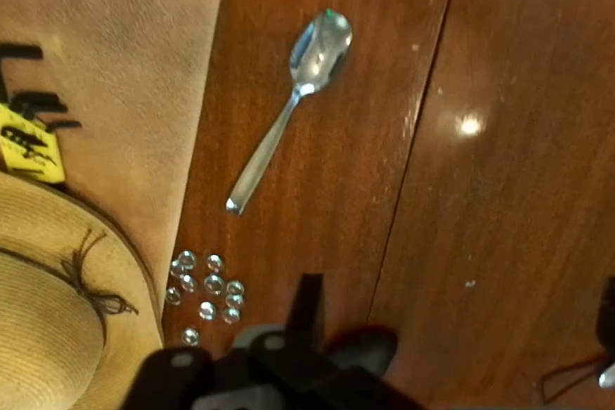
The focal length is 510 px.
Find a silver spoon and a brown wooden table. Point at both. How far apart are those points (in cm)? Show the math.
Silver spoon: at (288, 104), depth: about 42.7 cm
Brown wooden table: at (541, 160), depth: about 43.4 cm
Gap in the image plane: about 21.7 cm
Depth gap = 43.4 - 42.7 = 0.7 cm
Total distance = sqrt(gap in the image plane^2 + depth gap^2) = sqrt(21.7^2 + 0.7^2) = 21.7 cm
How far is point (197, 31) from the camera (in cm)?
40.4
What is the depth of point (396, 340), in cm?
54.7
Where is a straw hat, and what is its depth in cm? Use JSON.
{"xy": [1, 321], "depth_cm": 42.8}
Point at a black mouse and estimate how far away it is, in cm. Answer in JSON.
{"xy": [366, 348], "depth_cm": 52.8}
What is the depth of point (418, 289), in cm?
51.5
